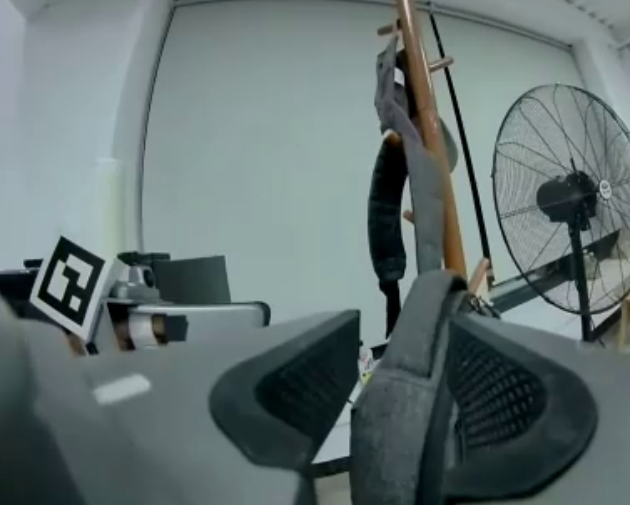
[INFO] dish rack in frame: NO
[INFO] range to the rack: 31.0 cm
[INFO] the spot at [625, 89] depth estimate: 89.8 cm
